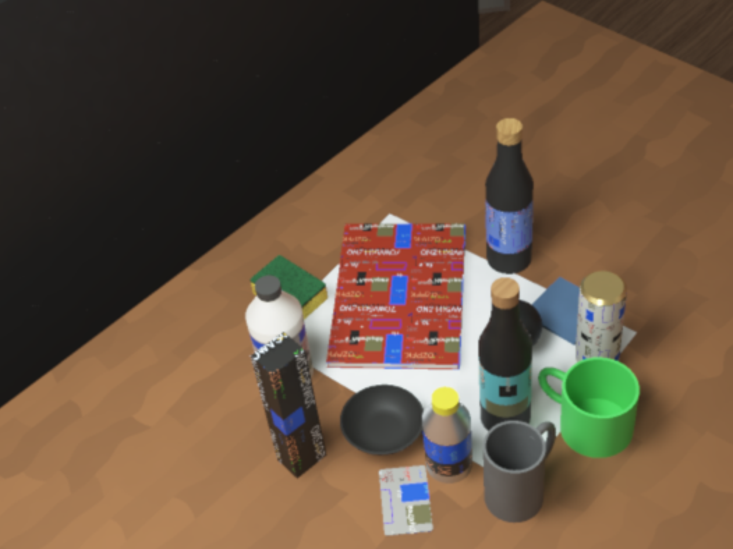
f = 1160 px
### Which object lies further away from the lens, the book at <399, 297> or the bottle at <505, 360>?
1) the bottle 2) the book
2

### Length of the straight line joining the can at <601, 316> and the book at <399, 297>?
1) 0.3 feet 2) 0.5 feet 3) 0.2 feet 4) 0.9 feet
4

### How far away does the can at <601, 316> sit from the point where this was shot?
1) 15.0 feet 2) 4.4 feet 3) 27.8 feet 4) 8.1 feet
2

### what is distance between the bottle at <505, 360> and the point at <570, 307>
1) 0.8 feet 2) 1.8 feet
1

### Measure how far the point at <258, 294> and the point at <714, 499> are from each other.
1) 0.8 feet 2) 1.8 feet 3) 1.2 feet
2

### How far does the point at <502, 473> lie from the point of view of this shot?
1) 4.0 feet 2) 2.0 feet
1

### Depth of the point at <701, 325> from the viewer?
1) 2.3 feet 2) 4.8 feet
2

